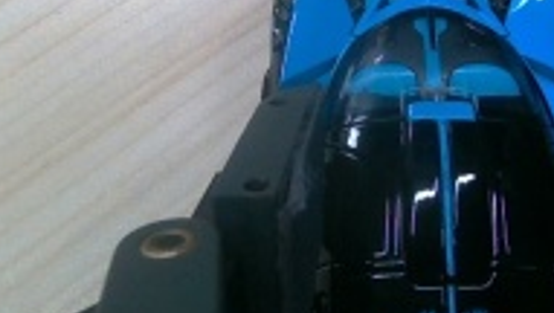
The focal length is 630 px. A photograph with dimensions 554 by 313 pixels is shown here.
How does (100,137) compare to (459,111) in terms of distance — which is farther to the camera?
(100,137)

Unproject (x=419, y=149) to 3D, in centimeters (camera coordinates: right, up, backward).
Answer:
(2.1, 0.1, -8.9)

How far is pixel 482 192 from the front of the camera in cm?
8.5

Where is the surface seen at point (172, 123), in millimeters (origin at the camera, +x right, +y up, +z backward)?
(-23, 8, -150)

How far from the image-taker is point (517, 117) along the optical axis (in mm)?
92

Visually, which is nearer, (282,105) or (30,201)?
(282,105)

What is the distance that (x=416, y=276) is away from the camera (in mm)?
83

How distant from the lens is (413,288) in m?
0.083

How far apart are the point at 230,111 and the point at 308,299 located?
0.073 meters

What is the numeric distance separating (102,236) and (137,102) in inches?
1.26

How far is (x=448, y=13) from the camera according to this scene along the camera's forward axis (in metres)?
0.113

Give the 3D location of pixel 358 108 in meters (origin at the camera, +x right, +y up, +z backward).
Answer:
(0.013, 0.007, -0.097)

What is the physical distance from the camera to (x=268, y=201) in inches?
2.80

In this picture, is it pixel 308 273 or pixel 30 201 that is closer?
pixel 308 273

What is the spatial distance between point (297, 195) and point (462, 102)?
0.109 feet

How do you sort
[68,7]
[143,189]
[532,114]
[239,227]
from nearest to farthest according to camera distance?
[239,227]
[532,114]
[143,189]
[68,7]

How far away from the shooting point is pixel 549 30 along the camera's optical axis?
0.360 ft

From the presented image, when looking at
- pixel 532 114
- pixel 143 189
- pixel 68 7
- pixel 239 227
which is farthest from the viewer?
pixel 68 7

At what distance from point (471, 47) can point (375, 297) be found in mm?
48

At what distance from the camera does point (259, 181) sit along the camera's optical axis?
7.5 cm

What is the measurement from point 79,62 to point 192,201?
4.8cm

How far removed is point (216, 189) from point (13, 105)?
9.9 centimetres

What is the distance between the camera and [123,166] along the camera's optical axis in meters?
0.147
